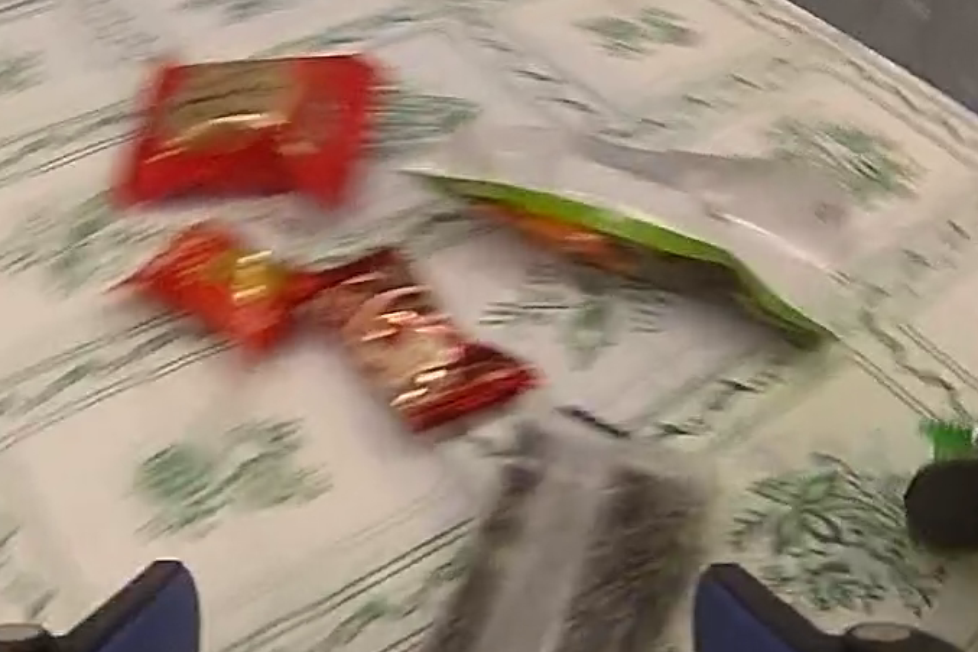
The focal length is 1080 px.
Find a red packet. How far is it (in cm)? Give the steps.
Location: (259, 125)
Endpoints: (139, 128), (368, 130)
Apparent span = √((368 − 139)² + (130 − 128)²) = 229 px
Real span ≈ 6.2 cm
Distance = focal length × real span / apparent span = 1080 × 6.2 / 229 = 29.2 cm
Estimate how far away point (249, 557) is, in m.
0.208
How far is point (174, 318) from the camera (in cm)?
25.4
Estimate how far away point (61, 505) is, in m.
0.214
